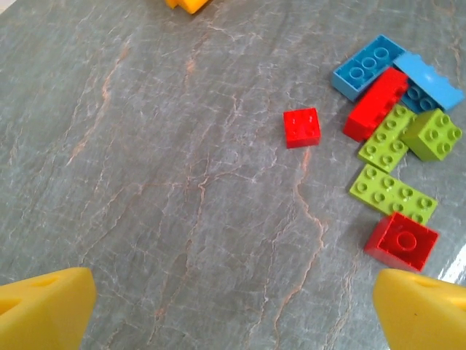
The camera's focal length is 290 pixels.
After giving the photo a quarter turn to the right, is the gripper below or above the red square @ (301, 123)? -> above
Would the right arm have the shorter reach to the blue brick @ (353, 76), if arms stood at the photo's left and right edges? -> yes
